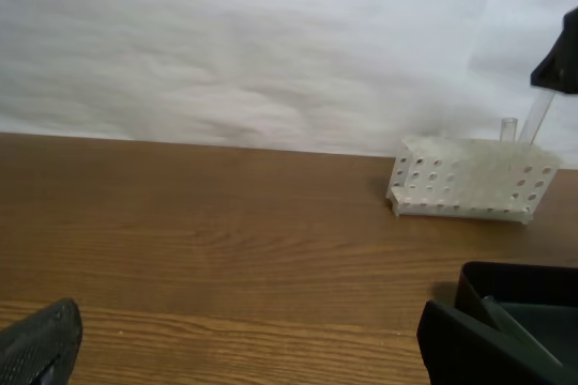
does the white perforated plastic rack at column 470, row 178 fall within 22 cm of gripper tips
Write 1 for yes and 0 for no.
0

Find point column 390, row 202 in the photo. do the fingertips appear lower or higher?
lower

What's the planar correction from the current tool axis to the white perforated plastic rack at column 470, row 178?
26.0 cm to the right, 10.4 cm down

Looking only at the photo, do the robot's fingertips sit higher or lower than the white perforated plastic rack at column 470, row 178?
lower

